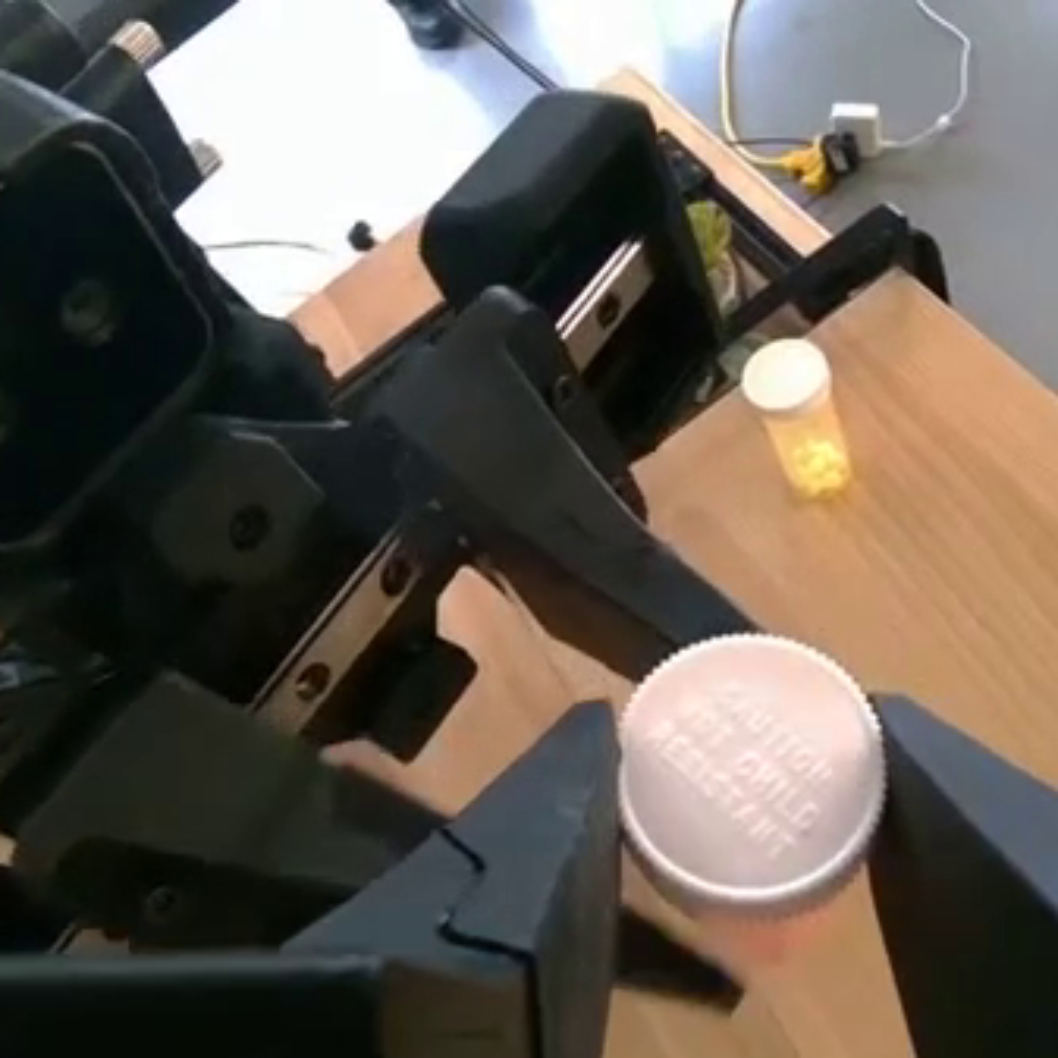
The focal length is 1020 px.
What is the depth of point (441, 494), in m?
0.141
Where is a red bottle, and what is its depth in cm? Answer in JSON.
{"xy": [748, 770], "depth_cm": 9.4}
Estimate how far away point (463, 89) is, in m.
2.155
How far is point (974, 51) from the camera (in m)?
1.764
